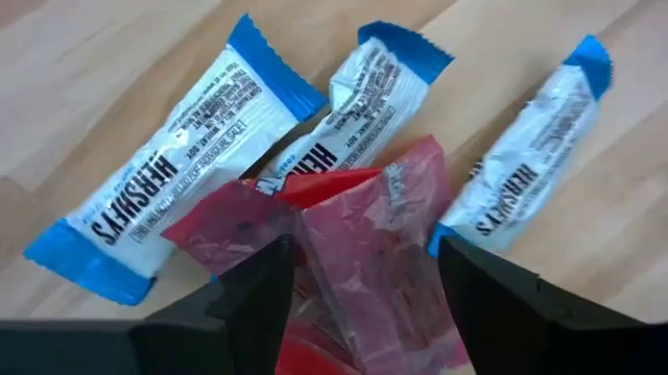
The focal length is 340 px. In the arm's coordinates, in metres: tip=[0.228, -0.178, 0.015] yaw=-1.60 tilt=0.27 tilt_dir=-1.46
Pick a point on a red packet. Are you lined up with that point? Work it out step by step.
Red packet: at (365, 245)
Spot straight below the gripper: (368, 249)
Offset right in the image: about -0.002 m
Offset up in the image: about 0.004 m
Image right, in the arm's axes = (cos(yaw), sin(yaw)) = (cos(-1.60), sin(-1.60)) = (-0.029, -1.000)
Image up, in the arm's axes = (-sin(yaw), cos(yaw)) = (1.000, -0.029)
Move = offset right * image right + offset up * image up = -0.002 * (-0.029, -1.000) + 0.004 * (1.000, -0.029) = (0.004, 0.002) m
New position = tip + move = (0.228, -0.178) + (0.004, 0.002) = (0.232, -0.176) m
Length of the move = sqrt(0.004^2 + 0.002^2) = 0.004 m
Lined up (within 0.02 m)? 0.004 < 0.02, so yes
